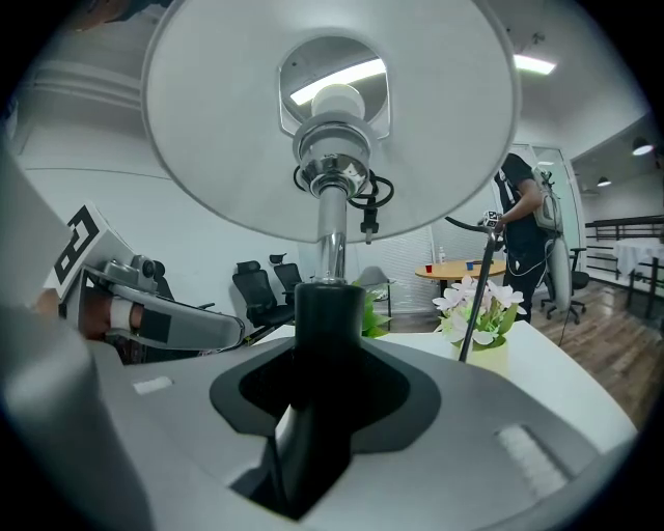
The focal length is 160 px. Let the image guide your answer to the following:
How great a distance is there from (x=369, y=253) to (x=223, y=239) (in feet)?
6.525

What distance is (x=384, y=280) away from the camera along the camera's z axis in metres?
2.011

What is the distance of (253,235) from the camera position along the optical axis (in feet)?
7.066

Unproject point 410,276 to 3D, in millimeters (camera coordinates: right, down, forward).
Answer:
(1092, 205, 2040)

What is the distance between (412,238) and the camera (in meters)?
1.992

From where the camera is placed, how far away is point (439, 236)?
6.015 ft

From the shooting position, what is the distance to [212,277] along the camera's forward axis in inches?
60.65

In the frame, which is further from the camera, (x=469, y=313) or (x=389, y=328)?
(x=389, y=328)

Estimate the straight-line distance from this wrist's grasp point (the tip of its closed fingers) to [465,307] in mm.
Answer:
244

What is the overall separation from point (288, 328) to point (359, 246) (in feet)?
6.186

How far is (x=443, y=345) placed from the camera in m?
0.316

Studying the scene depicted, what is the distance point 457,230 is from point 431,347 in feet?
6.798

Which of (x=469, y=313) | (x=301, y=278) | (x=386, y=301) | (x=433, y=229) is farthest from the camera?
(x=301, y=278)

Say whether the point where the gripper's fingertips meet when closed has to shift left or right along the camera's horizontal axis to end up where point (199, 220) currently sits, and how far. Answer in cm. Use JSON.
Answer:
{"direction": "left", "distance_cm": 150.6}

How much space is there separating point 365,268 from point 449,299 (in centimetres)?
209.3

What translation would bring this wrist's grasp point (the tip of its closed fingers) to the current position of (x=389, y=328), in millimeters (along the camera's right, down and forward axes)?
(733, 784, 1711)

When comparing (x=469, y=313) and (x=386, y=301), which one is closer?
(x=469, y=313)

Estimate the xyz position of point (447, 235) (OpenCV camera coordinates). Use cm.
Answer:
(153.1, -34.0, 178.5)

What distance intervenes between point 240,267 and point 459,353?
214.3cm

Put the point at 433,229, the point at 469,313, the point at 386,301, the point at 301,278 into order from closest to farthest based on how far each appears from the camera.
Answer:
the point at 469,313 → the point at 433,229 → the point at 386,301 → the point at 301,278

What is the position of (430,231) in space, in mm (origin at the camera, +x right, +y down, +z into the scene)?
(1314, -400, 1880)

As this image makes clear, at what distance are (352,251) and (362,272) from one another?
35.6 cm

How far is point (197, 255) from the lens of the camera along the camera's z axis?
4.628 ft

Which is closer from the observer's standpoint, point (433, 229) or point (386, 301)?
point (433, 229)

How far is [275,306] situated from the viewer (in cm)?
193.0

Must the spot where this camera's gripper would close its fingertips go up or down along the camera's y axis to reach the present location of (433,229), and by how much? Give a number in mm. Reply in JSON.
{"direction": "up", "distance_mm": 480}

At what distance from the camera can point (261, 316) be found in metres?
1.578
